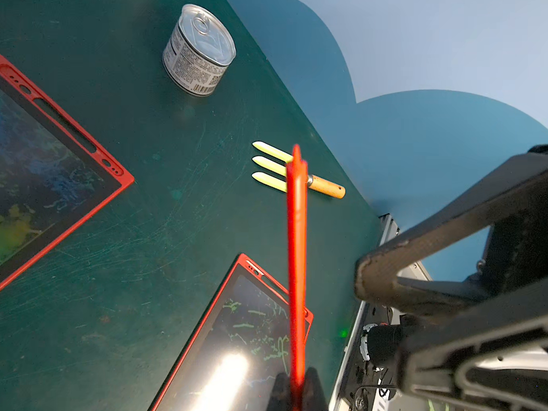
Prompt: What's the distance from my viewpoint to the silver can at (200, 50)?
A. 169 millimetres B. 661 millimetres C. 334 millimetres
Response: C

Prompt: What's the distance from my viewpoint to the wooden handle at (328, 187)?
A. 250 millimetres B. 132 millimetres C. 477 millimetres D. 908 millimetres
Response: C

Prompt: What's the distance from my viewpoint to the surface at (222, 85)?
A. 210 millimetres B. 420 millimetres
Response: B

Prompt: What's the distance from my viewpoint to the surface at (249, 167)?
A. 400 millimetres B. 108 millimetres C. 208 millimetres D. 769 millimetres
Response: A

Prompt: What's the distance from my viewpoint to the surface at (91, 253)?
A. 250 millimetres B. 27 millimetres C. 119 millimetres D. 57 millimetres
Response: A

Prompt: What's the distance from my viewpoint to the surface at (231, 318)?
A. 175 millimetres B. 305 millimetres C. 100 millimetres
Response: B

